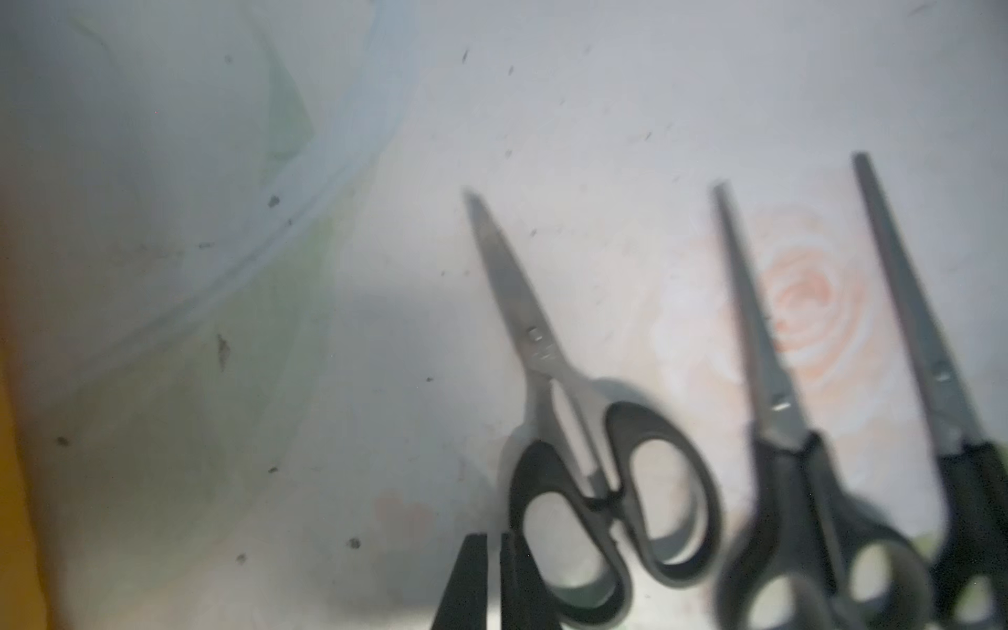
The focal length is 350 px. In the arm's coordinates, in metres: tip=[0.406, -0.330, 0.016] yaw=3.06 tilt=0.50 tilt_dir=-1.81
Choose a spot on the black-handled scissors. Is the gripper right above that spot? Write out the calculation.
Black-handled scissors: pixel (621, 425)
Going straight down, the gripper lands at: (493, 529)
Offset right in the picture ≈ 0.035 m
Offset up in the picture ≈ 0.026 m
Picture right, in the arm's axes = (cos(yaw), sin(yaw)) = (cos(3.06), sin(3.06)) = (-0.997, 0.082)
Picture up, in the arm's axes = (-sin(yaw), cos(yaw)) = (-0.082, -0.997)
Move = offset right * picture right + offset up * picture up = 0.035 * (-0.997, 0.082) + 0.026 * (-0.082, -0.997) = (-0.037, -0.023) m
Target = tip + move = (0.406, -0.330) + (-0.037, -0.023) = (0.369, -0.353) m
Distance to move = sqrt((-0.037)^2 + (-0.023)^2) = 0.044 m
Lined up (within 0.02 m)? 0.044 >= 0.02, so no
